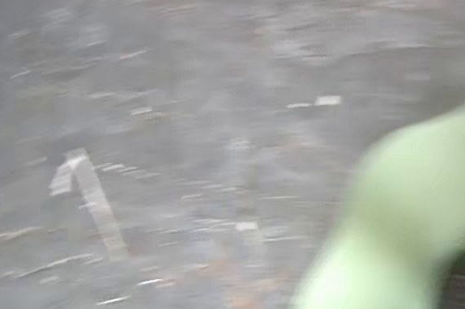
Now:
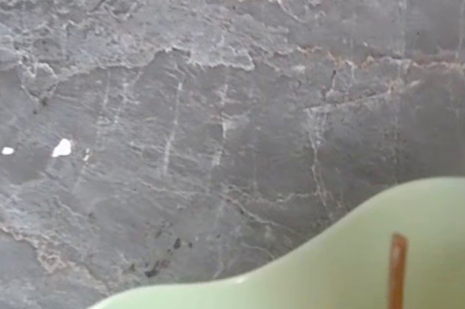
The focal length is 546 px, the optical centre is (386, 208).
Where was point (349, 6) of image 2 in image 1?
out of view
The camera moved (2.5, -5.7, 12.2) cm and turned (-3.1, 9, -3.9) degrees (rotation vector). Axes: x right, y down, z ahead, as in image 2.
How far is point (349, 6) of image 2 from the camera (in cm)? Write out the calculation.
Match in image 1: out of view, so can't triangulate
Depth ~ 16.9 cm
